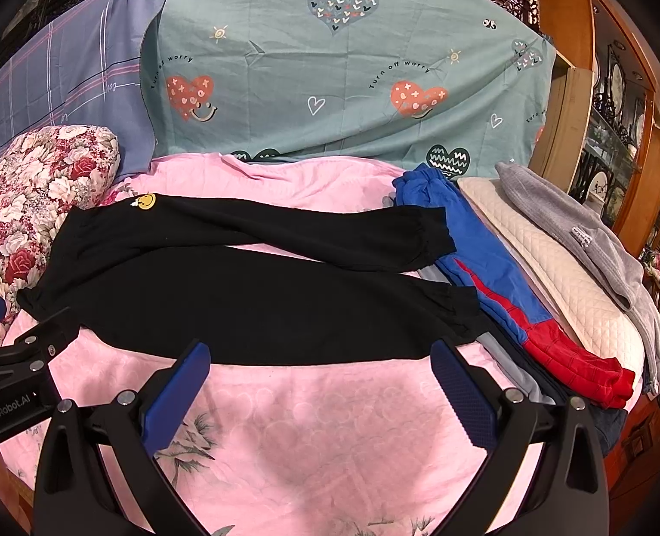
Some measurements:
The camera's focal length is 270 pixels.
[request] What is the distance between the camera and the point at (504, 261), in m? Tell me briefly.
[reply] The z-distance from the camera to the point at (504, 261) is 0.439 meters.
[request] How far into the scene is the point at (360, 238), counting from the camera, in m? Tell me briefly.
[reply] Measured from the camera, the point at (360, 238) is 0.458 meters away.
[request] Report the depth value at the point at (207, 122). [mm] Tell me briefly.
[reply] The z-distance from the camera to the point at (207, 122) is 579 millimeters.
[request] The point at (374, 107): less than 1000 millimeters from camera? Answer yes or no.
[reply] yes
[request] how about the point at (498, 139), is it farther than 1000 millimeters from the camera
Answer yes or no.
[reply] no
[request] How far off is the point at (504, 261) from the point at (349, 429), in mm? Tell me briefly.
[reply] The distance of the point at (349, 429) from the point at (504, 261) is about 422 millimeters.
